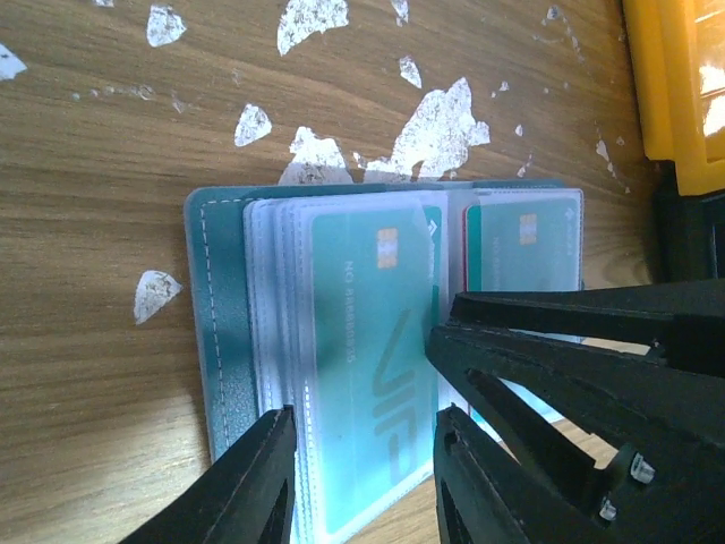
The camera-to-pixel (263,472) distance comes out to seventy-three millimetres.
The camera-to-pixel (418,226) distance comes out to one hundred thirty millimetres.
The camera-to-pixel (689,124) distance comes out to one hundred ninety-six millimetres.
